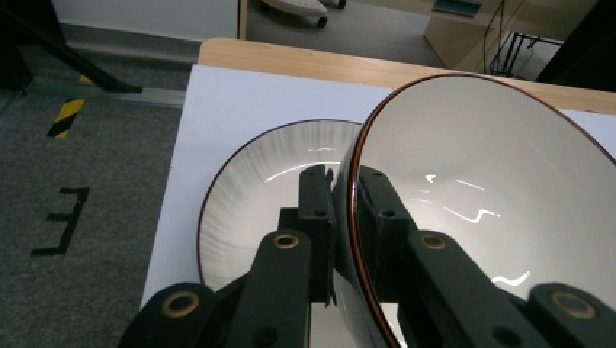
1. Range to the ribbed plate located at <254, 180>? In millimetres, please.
204 mm
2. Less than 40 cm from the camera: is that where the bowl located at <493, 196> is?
Yes
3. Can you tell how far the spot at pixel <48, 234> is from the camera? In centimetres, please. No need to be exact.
79 cm
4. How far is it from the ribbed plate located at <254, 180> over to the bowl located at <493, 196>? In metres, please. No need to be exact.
0.13 m
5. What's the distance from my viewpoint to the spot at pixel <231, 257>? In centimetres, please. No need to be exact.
18 cm
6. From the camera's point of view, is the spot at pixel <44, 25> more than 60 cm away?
Yes
